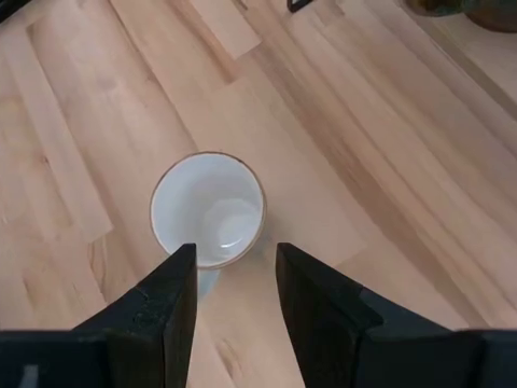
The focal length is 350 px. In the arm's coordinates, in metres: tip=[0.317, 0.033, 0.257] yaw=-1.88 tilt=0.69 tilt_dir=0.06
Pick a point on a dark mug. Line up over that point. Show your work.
Dark mug: at (509, 22)
Where the gripper would land: (292, 282)
Offset right in the picture ≈ 0.153 m
Offset up in the picture ≈ 0.156 m
Picture right, in the arm's axes = (cos(yaw), sin(yaw)) = (cos(-1.88), sin(-1.88)) = (-0.304, -0.953)
Picture up, in the arm's axes = (-sin(yaw), cos(yaw)) = (0.953, -0.304)
Move = offset right × picture right + offset up × picture up = 0.153 × (-0.304, -0.953) + 0.156 × (0.953, -0.304) = (0.102, -0.193) m
Target = tip + move = (0.317, 0.033) + (0.102, -0.193) = (0.419, -0.160) m
Distance to move = √(0.102² + (-0.193)²) = 0.218 m
Lined up before moving (within 0.02 m)? 0.218 ≥ 0.02, so no
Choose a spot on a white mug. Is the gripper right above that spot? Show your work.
White mug: at (208, 206)
Where the gripper would land: (292, 282)
Offset right in the picture ≈ -0.086 m
Offset up in the picture ≈ 0.082 m
Picture right, in the arm's axes = (cos(yaw), sin(yaw)) = (cos(-1.88), sin(-1.88)) = (-0.304, -0.953)
Picture up, in the arm's axes = (-sin(yaw), cos(yaw)) = (0.953, -0.304)
Move = offset right × picture right + offset up × picture up = -0.086 × (-0.304, -0.953) + 0.082 × (0.953, -0.304) = (0.104, 0.057) m
Target = tip + move = (0.317, 0.033) + (0.104, 0.057) = (0.421, 0.090) m
Distance to move = √(0.104² + 0.057²) = 0.119 m
Lined up (within 0.02 m)? 0.119 ≥ 0.02, so no
